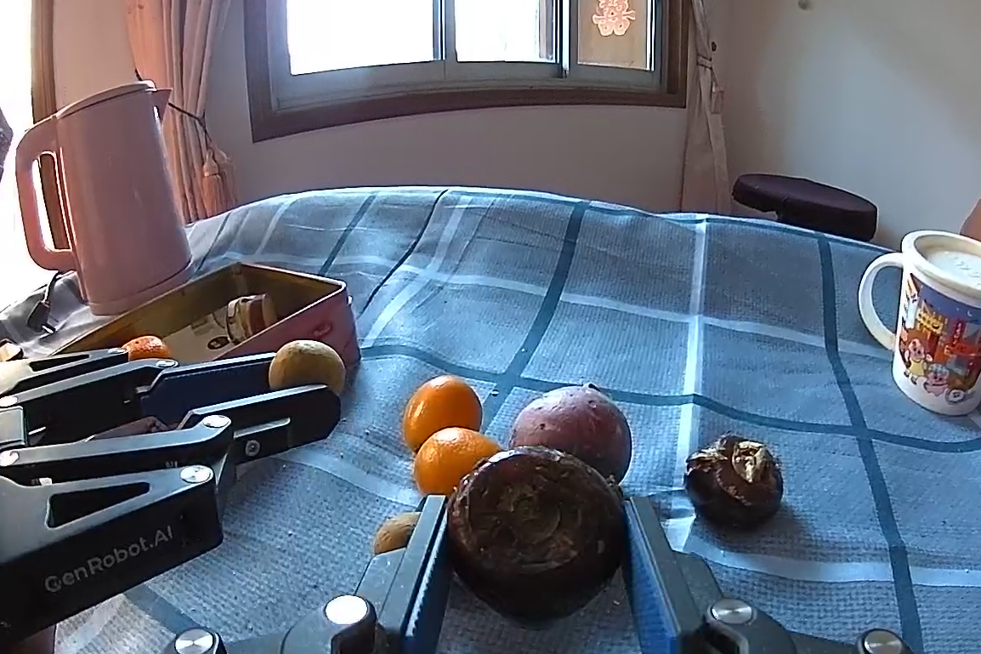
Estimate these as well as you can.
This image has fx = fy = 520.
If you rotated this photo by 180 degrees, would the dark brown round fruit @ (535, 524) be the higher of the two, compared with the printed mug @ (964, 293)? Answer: yes
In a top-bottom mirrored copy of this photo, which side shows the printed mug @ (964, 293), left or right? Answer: right
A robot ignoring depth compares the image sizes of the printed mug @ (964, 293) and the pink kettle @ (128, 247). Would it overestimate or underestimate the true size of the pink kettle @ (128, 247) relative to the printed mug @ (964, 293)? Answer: underestimate
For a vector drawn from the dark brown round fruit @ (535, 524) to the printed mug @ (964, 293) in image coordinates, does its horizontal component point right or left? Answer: right
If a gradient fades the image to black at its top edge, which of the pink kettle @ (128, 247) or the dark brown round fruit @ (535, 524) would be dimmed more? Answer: the pink kettle
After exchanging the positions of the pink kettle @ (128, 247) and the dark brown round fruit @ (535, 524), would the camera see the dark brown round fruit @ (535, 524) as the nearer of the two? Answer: no
